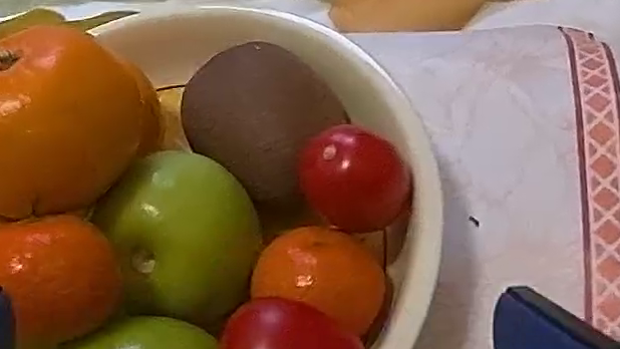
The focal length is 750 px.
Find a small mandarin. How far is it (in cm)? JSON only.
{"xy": [47, 276], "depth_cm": 18.0}
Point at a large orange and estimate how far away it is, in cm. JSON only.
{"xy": [42, 120], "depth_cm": 19.2}
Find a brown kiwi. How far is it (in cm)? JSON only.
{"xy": [263, 120], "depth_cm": 23.7}
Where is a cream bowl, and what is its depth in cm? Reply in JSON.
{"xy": [423, 160], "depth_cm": 21.5}
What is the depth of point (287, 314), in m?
0.180
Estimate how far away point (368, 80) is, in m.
0.240
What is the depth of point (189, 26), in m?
0.288
